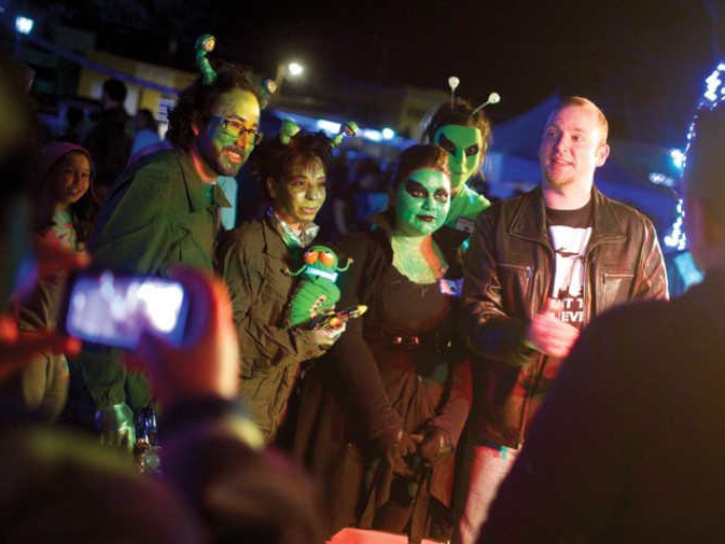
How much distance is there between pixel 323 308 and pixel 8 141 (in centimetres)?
295

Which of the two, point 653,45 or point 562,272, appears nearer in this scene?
point 562,272

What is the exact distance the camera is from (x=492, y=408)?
142 inches

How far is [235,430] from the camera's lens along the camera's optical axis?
3.60 feet

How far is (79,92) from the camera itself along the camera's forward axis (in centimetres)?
2151

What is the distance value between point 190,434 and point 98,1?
19657 millimetres

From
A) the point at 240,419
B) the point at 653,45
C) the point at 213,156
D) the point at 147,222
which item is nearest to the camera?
the point at 240,419

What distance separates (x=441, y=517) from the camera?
13.0 feet

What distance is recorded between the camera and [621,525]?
1547 mm

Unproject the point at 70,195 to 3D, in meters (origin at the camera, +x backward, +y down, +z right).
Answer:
(-5.14, -0.52, -1.99)

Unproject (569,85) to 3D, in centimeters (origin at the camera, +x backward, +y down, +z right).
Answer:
(-1804, -452, 502)

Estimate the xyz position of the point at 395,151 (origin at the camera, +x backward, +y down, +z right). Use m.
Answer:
(-27.11, -4.37, 1.21)

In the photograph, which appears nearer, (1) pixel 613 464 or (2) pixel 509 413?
(1) pixel 613 464

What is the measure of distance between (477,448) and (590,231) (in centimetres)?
120

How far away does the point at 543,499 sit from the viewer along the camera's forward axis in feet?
5.25

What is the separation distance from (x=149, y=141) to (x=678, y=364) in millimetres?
7276

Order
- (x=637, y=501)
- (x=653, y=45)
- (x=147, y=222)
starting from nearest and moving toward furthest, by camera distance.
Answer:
(x=637, y=501)
(x=147, y=222)
(x=653, y=45)

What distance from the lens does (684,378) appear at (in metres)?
1.54

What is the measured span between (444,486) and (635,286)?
4.68 ft

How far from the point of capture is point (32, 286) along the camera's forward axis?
1.16 metres

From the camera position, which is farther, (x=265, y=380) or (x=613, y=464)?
(x=265, y=380)

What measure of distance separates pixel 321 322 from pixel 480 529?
2153mm

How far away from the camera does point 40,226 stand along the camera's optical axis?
15.4 ft
